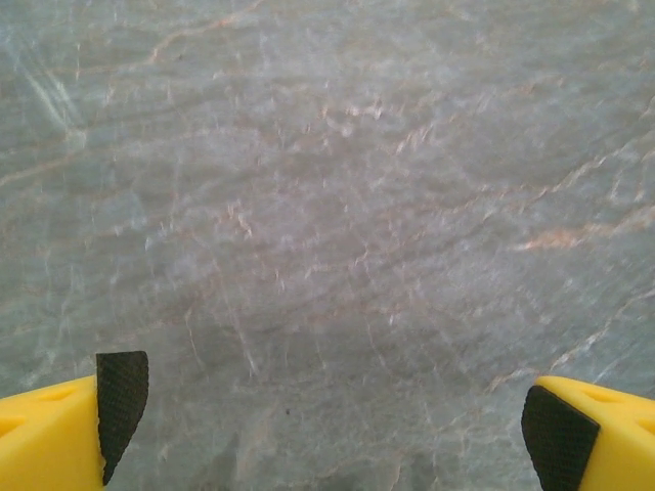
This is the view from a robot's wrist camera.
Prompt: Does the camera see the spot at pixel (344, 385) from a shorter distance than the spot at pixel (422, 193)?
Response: Yes

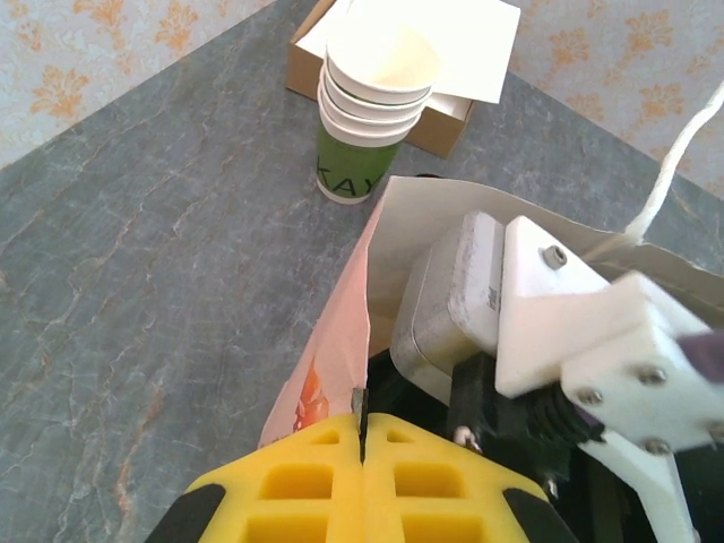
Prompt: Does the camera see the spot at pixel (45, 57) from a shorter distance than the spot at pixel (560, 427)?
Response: No

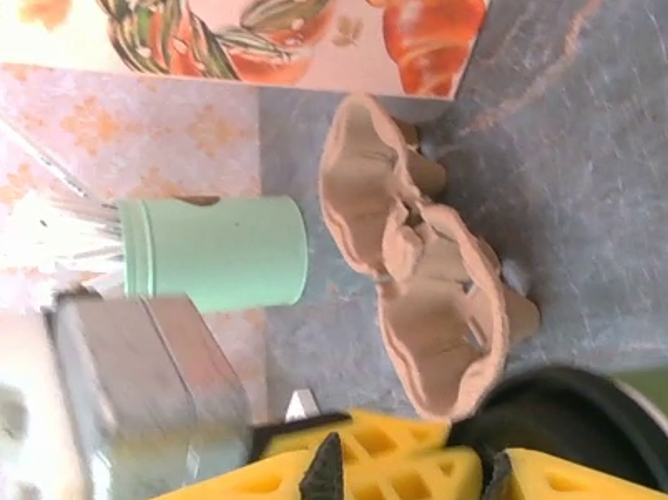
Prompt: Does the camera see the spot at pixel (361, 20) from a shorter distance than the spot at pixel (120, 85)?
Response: Yes

